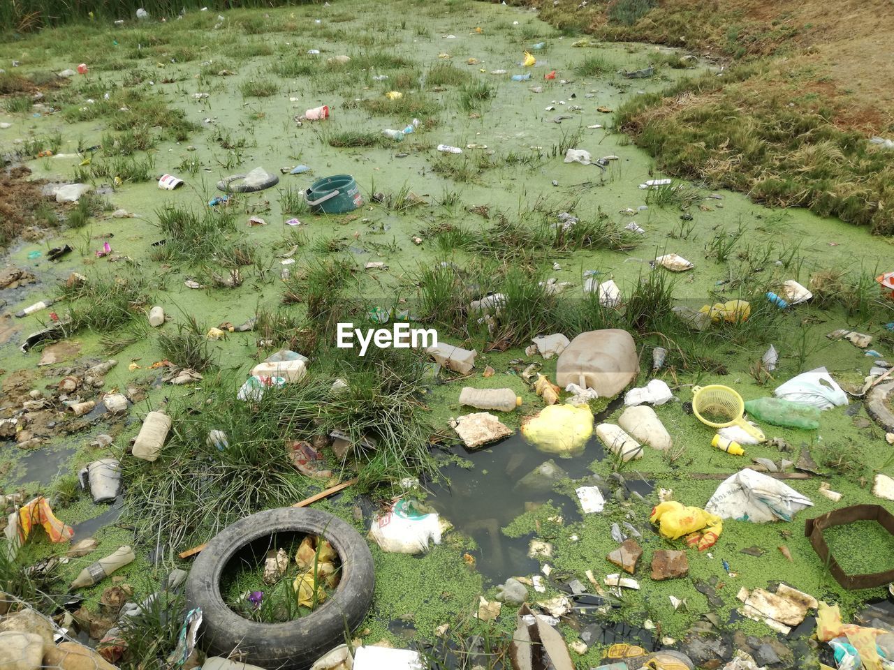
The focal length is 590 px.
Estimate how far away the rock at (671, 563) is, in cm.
197.6
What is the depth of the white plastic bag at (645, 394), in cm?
270.3
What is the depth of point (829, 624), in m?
1.802
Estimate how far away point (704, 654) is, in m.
1.778
